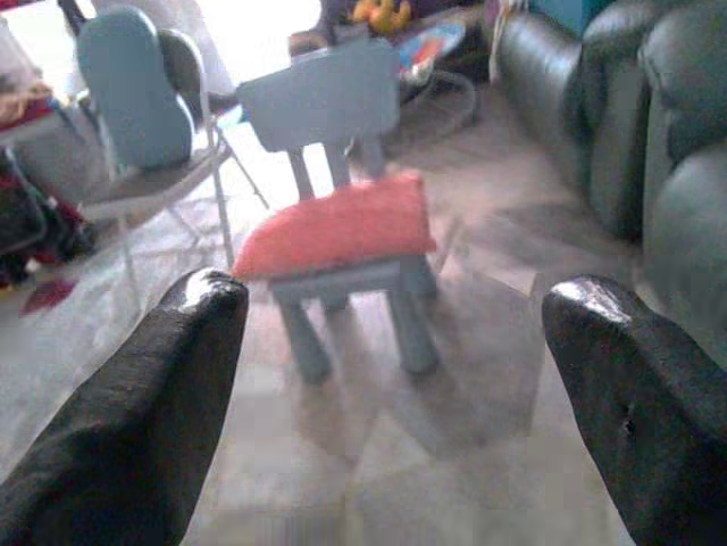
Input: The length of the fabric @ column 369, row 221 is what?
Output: 39.1 centimetres
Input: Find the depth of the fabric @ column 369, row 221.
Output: 91.5 centimetres
